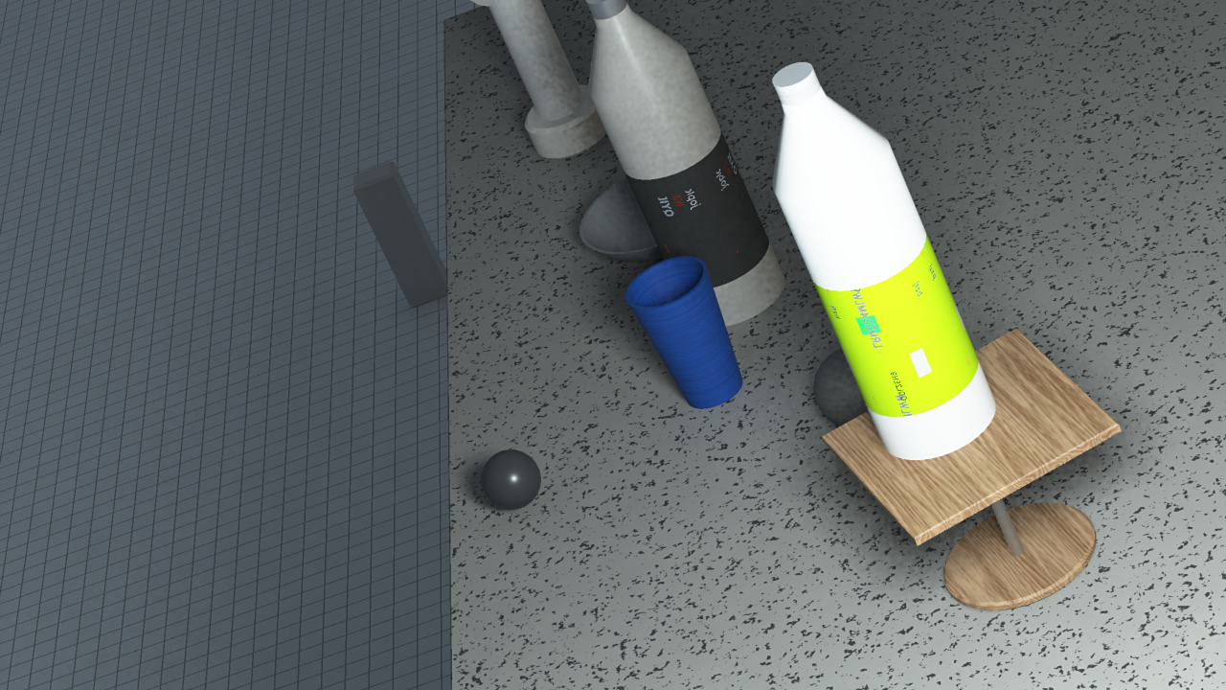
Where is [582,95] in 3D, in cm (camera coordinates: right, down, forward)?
(-2.8, -23.1, 392.3)

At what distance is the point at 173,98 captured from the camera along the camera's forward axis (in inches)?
253.52

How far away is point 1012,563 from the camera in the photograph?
3.128 metres

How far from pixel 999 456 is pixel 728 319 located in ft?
1.863

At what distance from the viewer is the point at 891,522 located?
10.645 feet

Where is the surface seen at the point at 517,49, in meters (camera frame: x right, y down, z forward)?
(-0.087, -0.270, 3.873)

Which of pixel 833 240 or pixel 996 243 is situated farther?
pixel 996 243

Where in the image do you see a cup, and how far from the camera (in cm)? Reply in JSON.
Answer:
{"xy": [687, 329], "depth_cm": 342.5}

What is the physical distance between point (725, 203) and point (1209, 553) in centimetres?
62.7

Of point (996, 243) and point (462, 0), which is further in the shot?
point (462, 0)

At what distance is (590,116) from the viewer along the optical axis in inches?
153.61

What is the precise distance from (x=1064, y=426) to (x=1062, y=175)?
566 mm

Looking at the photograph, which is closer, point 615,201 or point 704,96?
point 704,96

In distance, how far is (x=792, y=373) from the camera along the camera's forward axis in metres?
3.471

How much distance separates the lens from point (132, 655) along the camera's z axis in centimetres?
519.3

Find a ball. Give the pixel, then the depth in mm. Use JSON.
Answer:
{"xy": [510, 479], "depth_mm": 3429}

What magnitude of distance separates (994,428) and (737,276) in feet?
1.711

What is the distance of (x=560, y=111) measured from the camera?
12.813 ft

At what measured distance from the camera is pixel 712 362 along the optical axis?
11.319 feet
